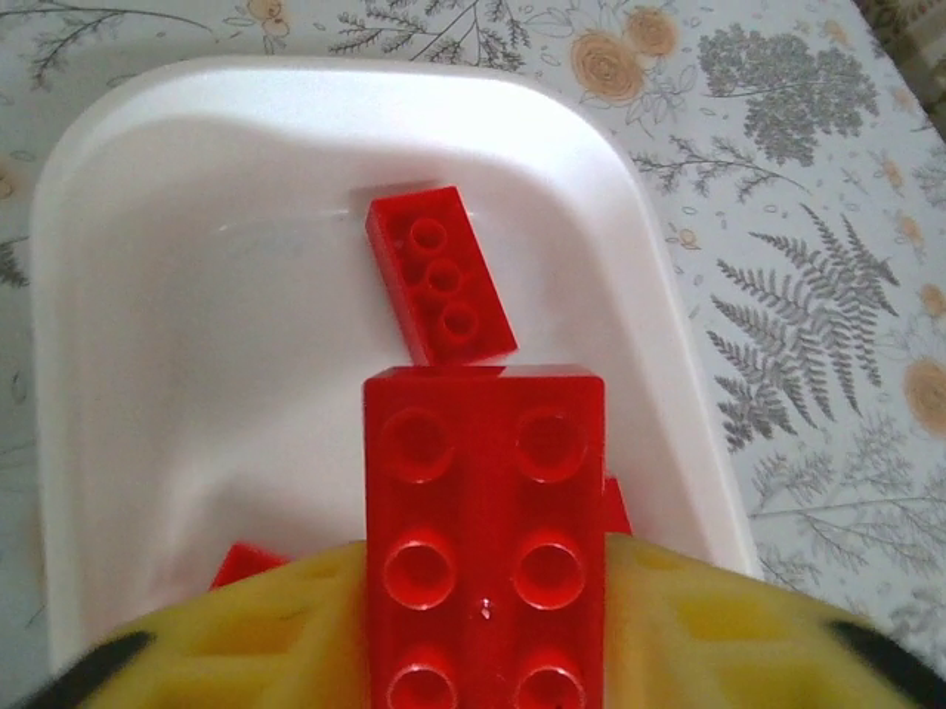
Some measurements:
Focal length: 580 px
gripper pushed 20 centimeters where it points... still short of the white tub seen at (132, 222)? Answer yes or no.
No.
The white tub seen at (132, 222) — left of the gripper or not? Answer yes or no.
Yes.
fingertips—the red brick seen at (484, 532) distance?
23 millimeters.
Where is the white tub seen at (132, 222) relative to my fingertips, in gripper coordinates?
Left 95 millimeters; up 37 millimeters; forward 84 millimeters.
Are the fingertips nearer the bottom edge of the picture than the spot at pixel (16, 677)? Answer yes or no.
No.
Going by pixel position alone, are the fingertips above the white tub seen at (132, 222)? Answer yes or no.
No.
